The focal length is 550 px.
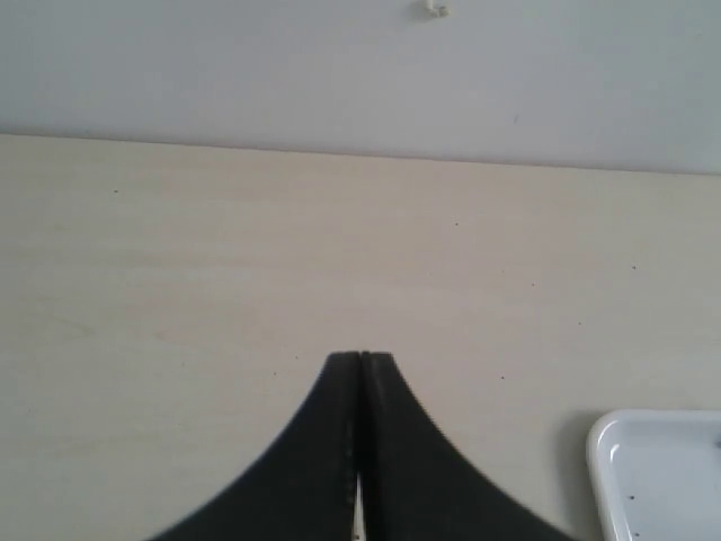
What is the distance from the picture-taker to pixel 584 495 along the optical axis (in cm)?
31.1

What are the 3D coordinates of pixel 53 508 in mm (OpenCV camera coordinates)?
(-146, 126, 267)

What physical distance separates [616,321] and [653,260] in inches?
2.75

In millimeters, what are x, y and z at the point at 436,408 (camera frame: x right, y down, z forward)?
(46, 96, 325)

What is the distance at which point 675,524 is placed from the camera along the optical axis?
0.31m

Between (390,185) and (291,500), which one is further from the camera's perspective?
(390,185)

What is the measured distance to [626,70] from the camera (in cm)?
37.7

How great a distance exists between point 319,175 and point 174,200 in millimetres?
104

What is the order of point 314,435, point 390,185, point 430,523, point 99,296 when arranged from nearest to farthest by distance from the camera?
point 430,523 < point 314,435 < point 99,296 < point 390,185

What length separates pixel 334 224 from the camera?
1.272 feet

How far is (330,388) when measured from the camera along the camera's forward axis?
0.10 m

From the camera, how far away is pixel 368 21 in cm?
33.2

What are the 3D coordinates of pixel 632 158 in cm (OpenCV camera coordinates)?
(22.5, -7.1, 45.8)

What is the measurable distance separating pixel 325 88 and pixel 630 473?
30.0 cm

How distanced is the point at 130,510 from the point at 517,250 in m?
0.29

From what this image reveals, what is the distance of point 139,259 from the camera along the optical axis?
349mm

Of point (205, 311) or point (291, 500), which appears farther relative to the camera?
point (205, 311)

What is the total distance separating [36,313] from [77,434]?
0.08 metres

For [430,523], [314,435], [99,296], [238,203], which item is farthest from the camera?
[238,203]

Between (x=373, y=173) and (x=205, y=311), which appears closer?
(x=205, y=311)

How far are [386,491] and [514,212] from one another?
0.38 meters

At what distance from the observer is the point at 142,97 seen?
0.37m

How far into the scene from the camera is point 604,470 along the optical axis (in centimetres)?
31.4
